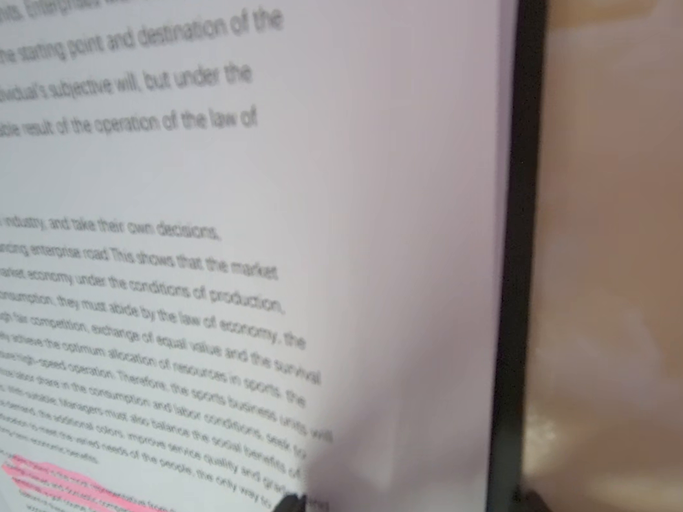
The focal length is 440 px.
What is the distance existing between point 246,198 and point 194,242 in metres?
0.016

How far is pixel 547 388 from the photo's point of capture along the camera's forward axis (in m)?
0.064

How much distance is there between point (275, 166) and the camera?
0.236 feet

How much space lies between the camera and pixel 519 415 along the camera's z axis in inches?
2.69

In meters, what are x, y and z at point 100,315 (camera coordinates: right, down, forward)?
(-0.053, 0.013, 0.107)

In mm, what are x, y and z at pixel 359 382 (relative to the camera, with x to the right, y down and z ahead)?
(4, 22, 81)

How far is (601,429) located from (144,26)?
9.3 cm

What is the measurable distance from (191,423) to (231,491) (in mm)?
20

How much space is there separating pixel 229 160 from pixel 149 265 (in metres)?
0.031

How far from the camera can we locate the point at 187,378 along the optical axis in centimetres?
10.3

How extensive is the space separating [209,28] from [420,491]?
83 mm

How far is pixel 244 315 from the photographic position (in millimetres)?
87

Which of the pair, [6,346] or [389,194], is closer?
[389,194]

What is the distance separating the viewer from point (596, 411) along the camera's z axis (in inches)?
2.44

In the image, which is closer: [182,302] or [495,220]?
[495,220]

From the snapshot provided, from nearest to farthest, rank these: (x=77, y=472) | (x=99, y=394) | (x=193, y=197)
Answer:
(x=193, y=197) → (x=99, y=394) → (x=77, y=472)

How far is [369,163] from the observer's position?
6.4 centimetres

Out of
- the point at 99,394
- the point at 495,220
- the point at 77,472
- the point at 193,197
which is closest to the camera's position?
the point at 495,220

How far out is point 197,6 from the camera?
0.068 meters

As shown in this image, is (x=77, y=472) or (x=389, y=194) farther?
(x=77, y=472)

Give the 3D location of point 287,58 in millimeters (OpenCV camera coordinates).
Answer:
(-7, -26, 65)

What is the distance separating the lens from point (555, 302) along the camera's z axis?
0.192 feet
